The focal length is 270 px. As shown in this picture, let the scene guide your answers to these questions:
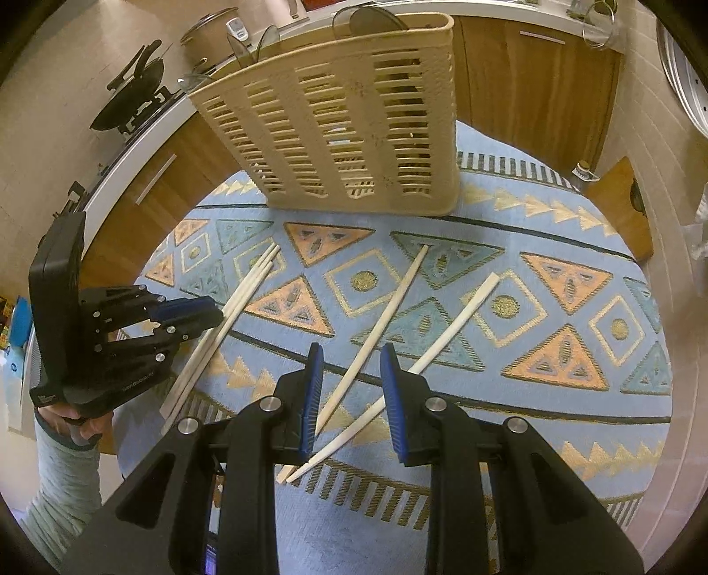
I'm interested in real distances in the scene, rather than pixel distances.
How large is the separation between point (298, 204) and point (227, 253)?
8.8cm

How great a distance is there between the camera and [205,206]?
11.99 inches

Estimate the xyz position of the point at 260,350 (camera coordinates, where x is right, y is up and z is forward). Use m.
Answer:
(-0.071, -0.048, 0.197)

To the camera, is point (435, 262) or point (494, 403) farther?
point (435, 262)

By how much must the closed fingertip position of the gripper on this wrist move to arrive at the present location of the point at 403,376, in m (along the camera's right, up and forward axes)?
(0.018, 0.004, -0.033)

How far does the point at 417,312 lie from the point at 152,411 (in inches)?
10.72

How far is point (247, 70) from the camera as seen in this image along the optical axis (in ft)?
0.375

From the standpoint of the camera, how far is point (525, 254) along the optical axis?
0.171m

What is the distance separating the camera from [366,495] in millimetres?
134

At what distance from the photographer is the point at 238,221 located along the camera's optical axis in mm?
268

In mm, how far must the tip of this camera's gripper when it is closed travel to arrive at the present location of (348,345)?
52

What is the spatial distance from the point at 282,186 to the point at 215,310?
0.402 feet

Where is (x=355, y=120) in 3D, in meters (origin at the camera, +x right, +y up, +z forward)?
(0.001, 0.100, 0.141)

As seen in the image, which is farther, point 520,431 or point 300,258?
point 300,258

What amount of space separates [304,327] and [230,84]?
0.588 ft

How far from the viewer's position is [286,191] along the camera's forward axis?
230 mm

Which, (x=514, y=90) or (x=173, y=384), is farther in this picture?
(x=514, y=90)

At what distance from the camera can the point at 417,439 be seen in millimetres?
69

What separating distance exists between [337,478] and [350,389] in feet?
0.204

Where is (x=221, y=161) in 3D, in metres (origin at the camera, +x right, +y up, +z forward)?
(-0.345, 0.333, 0.602)

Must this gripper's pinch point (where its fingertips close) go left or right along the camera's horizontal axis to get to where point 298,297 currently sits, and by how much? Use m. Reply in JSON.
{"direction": "left", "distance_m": 0.043}

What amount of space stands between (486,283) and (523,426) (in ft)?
0.409

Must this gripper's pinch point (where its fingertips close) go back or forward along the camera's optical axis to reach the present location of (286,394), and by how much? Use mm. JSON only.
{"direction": "back", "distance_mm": 45}

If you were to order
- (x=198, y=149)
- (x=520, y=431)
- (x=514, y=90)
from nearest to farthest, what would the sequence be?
(x=520, y=431)
(x=198, y=149)
(x=514, y=90)

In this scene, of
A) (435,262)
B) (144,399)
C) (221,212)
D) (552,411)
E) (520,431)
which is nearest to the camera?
(520,431)

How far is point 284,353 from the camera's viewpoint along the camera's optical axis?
0.627 feet

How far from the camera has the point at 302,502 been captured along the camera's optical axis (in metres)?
0.140
